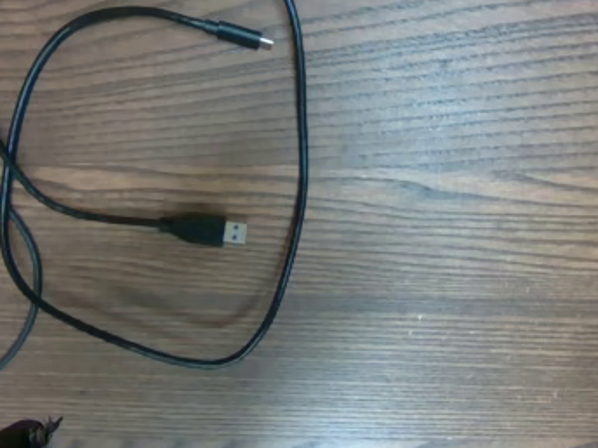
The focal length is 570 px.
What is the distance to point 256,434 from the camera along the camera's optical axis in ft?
1.105

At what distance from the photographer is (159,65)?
12.30 inches

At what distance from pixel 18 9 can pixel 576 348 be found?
36.5 centimetres

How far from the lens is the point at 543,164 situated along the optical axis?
0.313m

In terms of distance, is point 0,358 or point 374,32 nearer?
point 374,32

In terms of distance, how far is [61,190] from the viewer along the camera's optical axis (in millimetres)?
322

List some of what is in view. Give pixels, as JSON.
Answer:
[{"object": "cables", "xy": [200, 230]}]

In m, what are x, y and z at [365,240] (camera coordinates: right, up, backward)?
(0.038, -0.010, -0.321)

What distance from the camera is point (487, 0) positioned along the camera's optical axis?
0.996 ft

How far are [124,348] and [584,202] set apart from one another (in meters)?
0.279

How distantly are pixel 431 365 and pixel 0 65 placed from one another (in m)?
0.292

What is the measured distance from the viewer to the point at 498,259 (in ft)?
1.049

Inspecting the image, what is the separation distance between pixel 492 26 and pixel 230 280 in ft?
0.660

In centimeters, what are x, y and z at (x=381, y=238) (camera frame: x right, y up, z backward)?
(4.7, -0.9, -32.0)

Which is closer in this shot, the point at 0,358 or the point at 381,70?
the point at 381,70

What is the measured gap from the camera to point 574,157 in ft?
1.023

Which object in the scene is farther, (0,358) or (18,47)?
(0,358)

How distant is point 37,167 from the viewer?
0.321 metres
